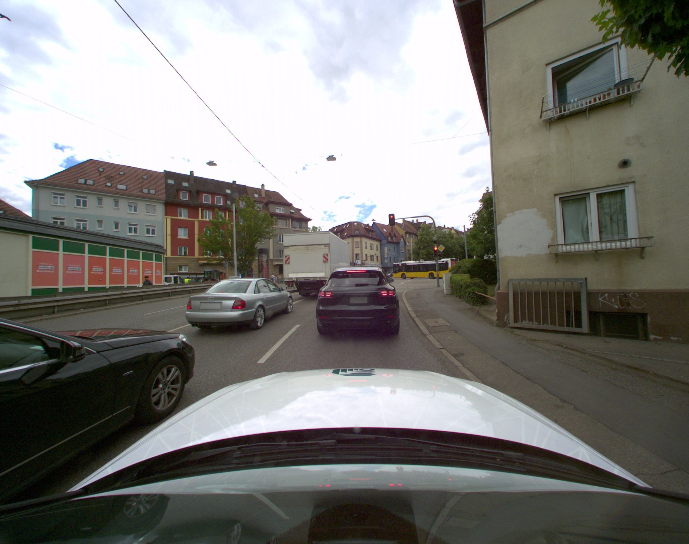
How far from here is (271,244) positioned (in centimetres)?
5387

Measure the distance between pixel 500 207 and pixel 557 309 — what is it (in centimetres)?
259

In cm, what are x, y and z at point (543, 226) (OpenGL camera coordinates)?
(451, 102, -576)

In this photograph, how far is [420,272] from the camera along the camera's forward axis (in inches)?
1671

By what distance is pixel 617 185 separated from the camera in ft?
16.8

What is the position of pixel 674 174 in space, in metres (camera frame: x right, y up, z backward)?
(6.10, 1.77, -4.65)

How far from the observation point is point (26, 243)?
1108cm

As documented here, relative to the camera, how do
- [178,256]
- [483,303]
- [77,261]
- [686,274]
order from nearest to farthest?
[686,274], [483,303], [77,261], [178,256]

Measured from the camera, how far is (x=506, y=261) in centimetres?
619

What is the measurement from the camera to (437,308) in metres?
8.76

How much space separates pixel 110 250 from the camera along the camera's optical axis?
49.1 feet

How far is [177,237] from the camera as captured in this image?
44.5 m

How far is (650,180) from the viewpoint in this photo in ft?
15.8

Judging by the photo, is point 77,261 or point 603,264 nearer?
point 603,264

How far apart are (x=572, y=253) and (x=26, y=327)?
7949mm

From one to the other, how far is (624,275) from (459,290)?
18.0 ft

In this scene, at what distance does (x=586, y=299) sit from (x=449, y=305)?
419 centimetres

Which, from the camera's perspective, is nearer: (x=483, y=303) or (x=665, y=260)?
(x=665, y=260)

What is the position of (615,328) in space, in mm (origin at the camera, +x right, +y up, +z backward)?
(5484, -1133, -5130)

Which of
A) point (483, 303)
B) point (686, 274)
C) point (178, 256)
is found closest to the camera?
point (686, 274)

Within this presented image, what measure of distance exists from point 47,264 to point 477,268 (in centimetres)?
2173

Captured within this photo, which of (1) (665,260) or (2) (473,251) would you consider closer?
(1) (665,260)

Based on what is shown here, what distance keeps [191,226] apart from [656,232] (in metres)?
52.8
